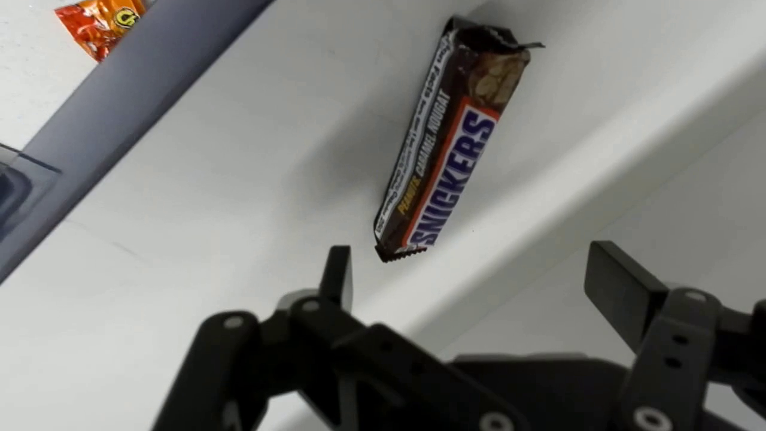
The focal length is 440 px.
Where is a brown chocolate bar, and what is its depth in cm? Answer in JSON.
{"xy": [480, 61], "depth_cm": 15.0}
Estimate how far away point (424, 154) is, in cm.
17.6
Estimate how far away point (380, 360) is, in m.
0.09
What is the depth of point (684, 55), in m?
0.24
